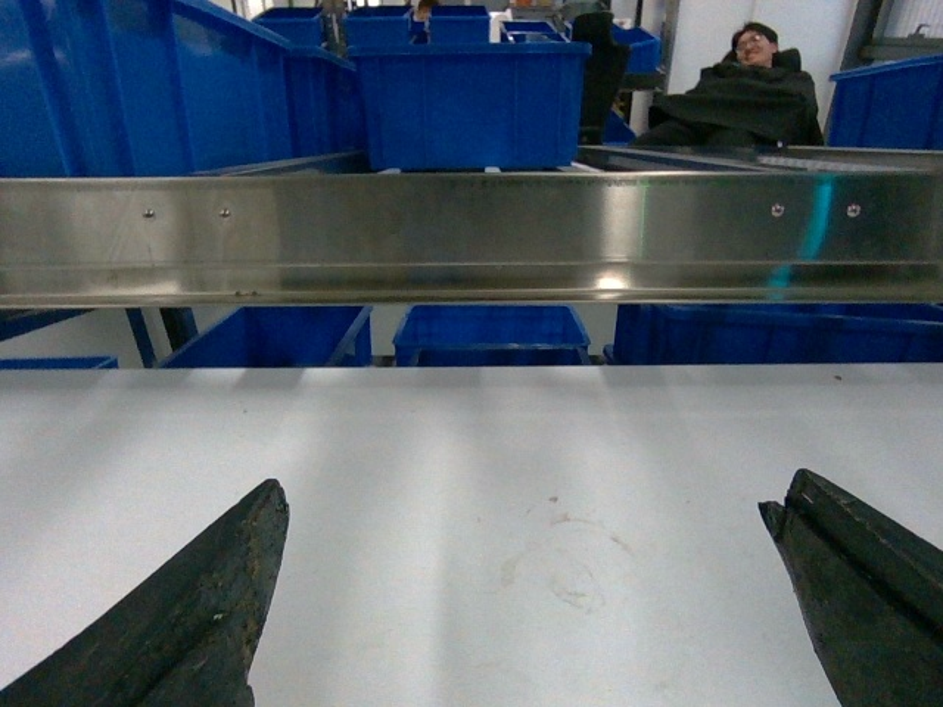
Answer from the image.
Tell me whether the jaws would still fall short of the shiny steel beam at column 472, row 236 once pushed 20 centimeters along their axis. Reply YES or NO.
YES

Do we move right or left to line up with the shiny steel beam at column 472, row 236?
left

